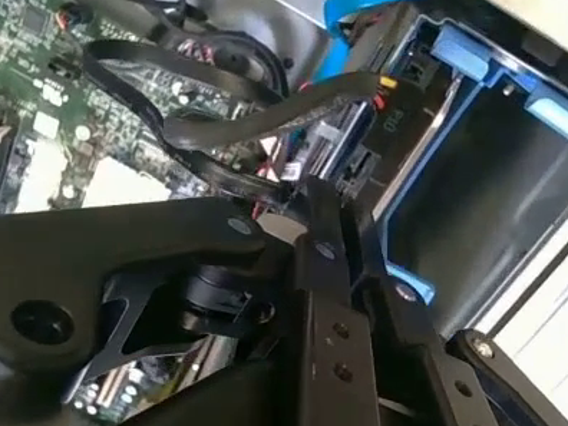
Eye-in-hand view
<question>Depth estimate for pixel column 93, row 36, please. Reply in plain English.</question>
<answer>The range from the camera to pixel column 93, row 36 is 319 mm.</answer>
<question>Is pixel column 565, row 309 farther from the camera than pixel column 514, row 180, or is it the other way around? Reply in plain English.</question>
<answer>Measured from the camera, the farther of pixel column 565, row 309 and pixel column 514, row 180 is pixel column 565, row 309.</answer>
<question>Can you tell me which is farther away, pixel column 204, row 313 or pixel column 102, row 125? Reply in plain English.</question>
<answer>Measured from the camera, the farther of pixel column 204, row 313 and pixel column 102, row 125 is pixel column 102, row 125.</answer>
<question>Pixel column 85, row 260 further away than pixel column 306, row 102?</question>
<answer>no</answer>
